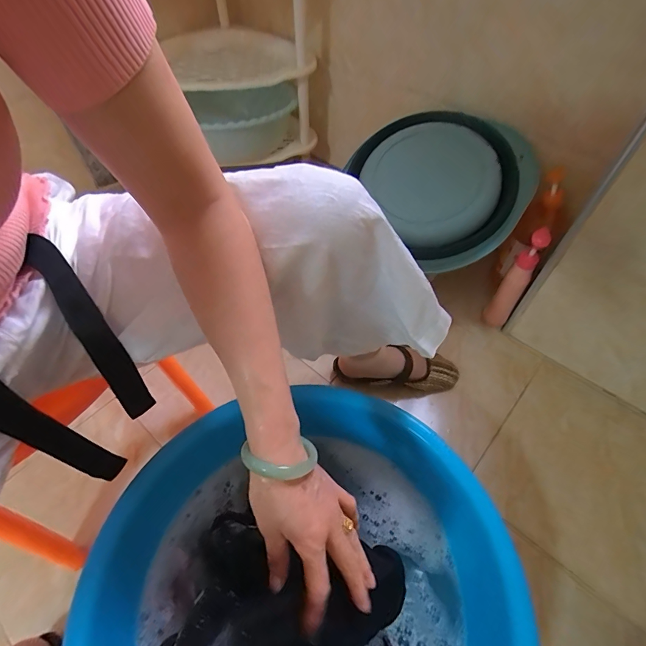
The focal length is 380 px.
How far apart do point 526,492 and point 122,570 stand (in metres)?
0.60

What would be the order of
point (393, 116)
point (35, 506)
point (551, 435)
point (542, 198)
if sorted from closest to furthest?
point (35, 506), point (551, 435), point (542, 198), point (393, 116)

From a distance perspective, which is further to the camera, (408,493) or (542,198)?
(542,198)

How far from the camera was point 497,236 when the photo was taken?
0.72 meters

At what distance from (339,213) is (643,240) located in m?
0.51

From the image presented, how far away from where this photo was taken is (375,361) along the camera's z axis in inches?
27.46

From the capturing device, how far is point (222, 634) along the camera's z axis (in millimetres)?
250

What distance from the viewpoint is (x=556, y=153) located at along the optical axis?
83.8 cm

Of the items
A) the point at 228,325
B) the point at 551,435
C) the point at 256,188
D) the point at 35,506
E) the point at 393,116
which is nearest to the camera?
the point at 228,325

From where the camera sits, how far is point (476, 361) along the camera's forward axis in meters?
0.79

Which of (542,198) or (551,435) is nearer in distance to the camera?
(551,435)

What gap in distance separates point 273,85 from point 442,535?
1112 mm

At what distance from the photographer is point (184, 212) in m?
0.28

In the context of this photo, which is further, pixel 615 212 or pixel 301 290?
pixel 615 212

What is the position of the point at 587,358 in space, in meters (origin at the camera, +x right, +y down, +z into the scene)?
(0.511, 0.068, 0.727)

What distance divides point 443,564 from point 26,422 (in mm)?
532

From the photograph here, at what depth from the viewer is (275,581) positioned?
0.33 meters

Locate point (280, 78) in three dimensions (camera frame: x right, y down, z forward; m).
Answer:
(-0.113, -0.643, 0.991)

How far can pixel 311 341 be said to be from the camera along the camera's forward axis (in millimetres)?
464

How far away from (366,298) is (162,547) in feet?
1.46

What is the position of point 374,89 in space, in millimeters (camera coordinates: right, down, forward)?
(123, -556, 899)

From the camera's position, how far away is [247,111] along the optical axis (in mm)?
1156

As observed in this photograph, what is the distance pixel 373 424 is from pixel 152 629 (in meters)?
0.38
